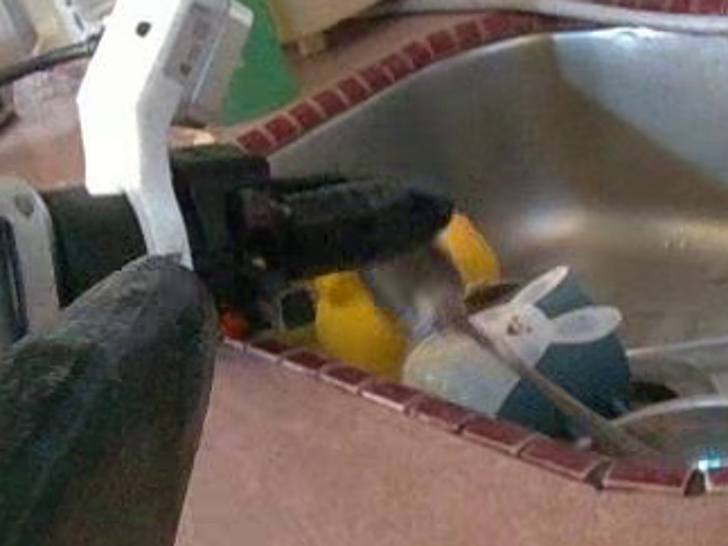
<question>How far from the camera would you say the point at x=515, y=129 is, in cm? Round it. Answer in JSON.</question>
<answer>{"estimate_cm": 58}</answer>
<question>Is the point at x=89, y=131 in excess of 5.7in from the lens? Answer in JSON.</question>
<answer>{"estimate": true}</answer>
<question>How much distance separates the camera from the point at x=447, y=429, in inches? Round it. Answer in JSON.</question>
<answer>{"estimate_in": 9}</answer>
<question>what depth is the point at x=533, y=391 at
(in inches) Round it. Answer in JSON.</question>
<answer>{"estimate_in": 16}</answer>
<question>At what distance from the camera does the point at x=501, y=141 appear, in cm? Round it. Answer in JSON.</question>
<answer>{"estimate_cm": 59}</answer>
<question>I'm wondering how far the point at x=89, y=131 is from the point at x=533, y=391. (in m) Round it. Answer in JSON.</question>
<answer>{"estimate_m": 0.22}</answer>
